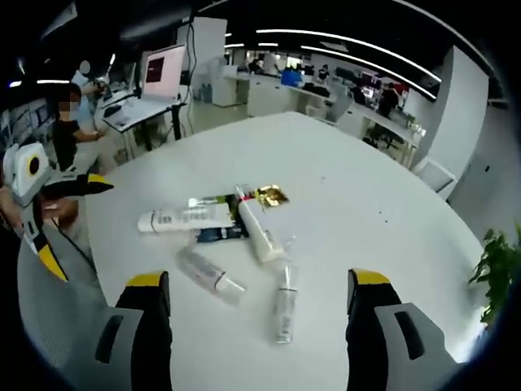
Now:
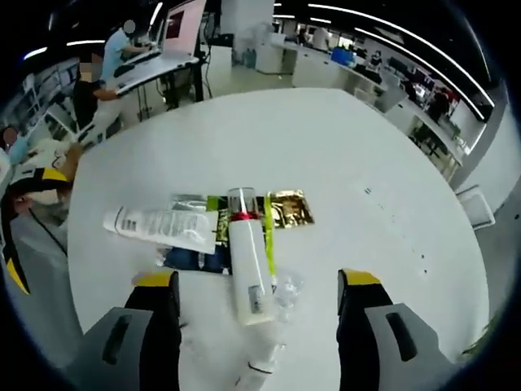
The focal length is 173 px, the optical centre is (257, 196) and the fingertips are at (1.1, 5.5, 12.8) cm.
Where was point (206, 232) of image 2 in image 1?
[223, 215]
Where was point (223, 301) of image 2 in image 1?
[246, 254]
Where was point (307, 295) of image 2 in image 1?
[300, 248]
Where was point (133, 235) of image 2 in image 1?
[168, 227]
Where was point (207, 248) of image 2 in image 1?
[227, 224]
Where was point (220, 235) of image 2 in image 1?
[233, 216]
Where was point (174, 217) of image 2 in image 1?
[200, 208]
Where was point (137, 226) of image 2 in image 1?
[172, 219]
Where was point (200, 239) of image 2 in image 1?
[221, 219]
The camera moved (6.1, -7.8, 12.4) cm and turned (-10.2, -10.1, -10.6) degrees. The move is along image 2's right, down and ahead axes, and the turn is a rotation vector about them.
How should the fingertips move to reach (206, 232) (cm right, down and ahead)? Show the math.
In image 1: (223, 215)
Lens distortion: small
Without the rotation = (223, 215) rotated by (10.2, 10.1, 10.6) degrees = (254, 180)
Disparity in y = 180 - 232 = -52 px
Pixels from centre = 180 - 196 = -16 px
Depth = (focal length * move down - pixels from centre * move ahead) / disparity = (173 * (-7.8) - (-16) * 12.4) / (-52) = (-1349.4 - (-198.4)) / (-52) = -1151 / (-52) = 22.1 cm
Right of the camera: about -6.9 cm
Down from the camera: about 4.8 cm
Offset = (right, down, depth) - fingertips = (-6.9, 4.8, 22.1) - (1.1, 5.5, 12.8) = (-8.0, -0.7, 9.3) cm
Would the fingertips close on that exact spot? no
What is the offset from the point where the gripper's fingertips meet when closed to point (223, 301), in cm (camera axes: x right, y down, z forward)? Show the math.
In image 1: (246, 254)
Lens distortion: too large to triangulate
Estimated depth: about 17.9 cm
Right of the camera: about -4.2 cm
Down from the camera: about 12.8 cm
Offset = (right, down, depth) - fingertips = (-4.2, 12.8, 17.9) - (1.1, 5.5, 12.8) = (-5.3, 7.3, 5.1) cm
Would the fingertips close on that exact spot? no
